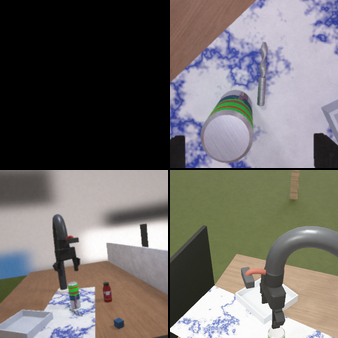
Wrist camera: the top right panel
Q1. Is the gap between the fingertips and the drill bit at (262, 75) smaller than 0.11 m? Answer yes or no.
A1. No

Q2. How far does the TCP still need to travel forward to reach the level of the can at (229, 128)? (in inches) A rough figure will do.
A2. Approximately 2 in

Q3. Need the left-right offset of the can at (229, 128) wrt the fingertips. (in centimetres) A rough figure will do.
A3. Left: 2 cm

